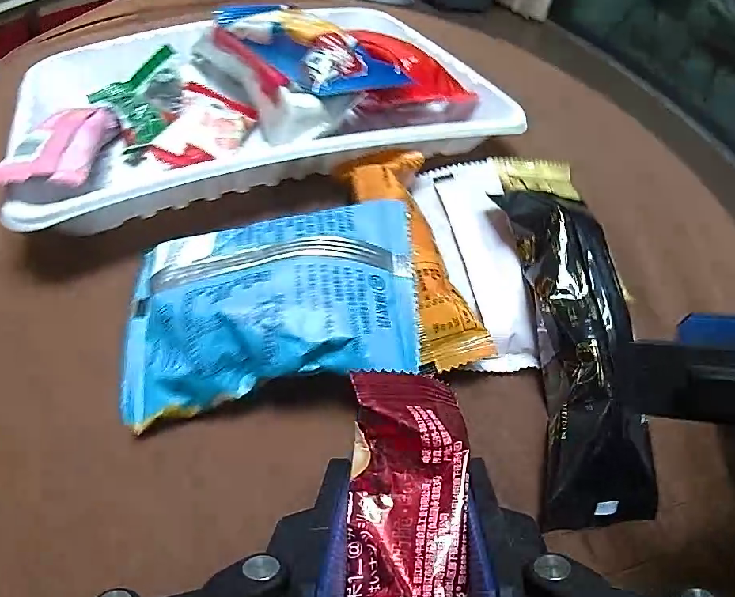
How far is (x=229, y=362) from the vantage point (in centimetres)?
15.7

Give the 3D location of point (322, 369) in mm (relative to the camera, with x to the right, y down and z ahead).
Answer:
(-15, 23, 158)

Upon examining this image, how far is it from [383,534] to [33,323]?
18.0 centimetres

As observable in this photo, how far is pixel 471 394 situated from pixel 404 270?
0.181 feet

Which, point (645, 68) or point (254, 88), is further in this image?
point (645, 68)

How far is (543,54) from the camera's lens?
2.118 m

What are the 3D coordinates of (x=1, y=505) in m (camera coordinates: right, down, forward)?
(-0.137, 0.070, 0.130)

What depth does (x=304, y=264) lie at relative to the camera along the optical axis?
0.571 ft

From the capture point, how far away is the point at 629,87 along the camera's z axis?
7.231 ft

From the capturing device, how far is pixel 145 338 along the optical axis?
0.543ft

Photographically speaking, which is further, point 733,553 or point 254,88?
point 254,88

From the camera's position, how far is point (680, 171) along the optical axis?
1.235ft

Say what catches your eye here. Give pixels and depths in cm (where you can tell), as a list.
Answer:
- crinkled dark red packet (411, 516): 9.8 cm
- black packet (578, 334)

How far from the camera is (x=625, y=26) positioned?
2348mm

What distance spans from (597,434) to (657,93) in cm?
294.1

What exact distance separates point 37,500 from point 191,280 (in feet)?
0.327

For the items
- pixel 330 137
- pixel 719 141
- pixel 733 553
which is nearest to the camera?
pixel 733 553

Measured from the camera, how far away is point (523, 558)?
7.3cm
